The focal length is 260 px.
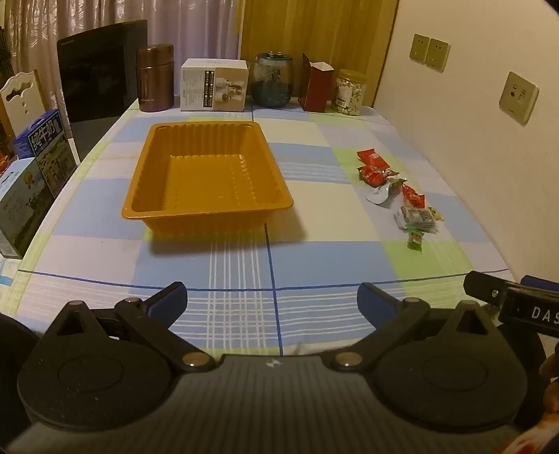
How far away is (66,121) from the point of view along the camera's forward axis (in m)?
0.769

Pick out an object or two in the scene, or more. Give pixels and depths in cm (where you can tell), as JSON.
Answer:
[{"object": "brown flask", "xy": [155, 76], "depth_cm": 58.7}, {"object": "dark glass jar", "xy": [275, 80]}, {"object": "dark screen", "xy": [101, 70], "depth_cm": 68.3}, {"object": "open red carton", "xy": [316, 87], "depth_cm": 68.0}, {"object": "empty orange plastic tray", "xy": [207, 209], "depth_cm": 29.9}, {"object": "white box", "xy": [213, 85], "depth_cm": 62.4}]

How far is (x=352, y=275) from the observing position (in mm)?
327

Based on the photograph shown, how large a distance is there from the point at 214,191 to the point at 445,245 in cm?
41.2

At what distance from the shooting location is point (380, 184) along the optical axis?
1.539 ft

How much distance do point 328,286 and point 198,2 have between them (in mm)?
1633

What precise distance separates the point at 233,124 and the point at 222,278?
1.034 feet

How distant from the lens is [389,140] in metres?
0.667

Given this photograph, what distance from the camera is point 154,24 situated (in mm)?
1126

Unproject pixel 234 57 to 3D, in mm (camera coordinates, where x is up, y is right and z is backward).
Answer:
(1006, -227, -1370)

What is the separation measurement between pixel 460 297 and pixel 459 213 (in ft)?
0.774

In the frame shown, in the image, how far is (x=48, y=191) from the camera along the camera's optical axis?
67.5cm

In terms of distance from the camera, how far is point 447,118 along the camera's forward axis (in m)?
0.521

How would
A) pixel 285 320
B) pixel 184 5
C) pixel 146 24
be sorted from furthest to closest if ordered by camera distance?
pixel 184 5
pixel 146 24
pixel 285 320

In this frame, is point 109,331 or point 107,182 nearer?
point 109,331

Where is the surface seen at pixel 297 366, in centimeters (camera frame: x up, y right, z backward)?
(-3.6, 0.6, -5.7)

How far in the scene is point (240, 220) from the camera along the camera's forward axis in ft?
1.103

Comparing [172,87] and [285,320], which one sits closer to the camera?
[285,320]
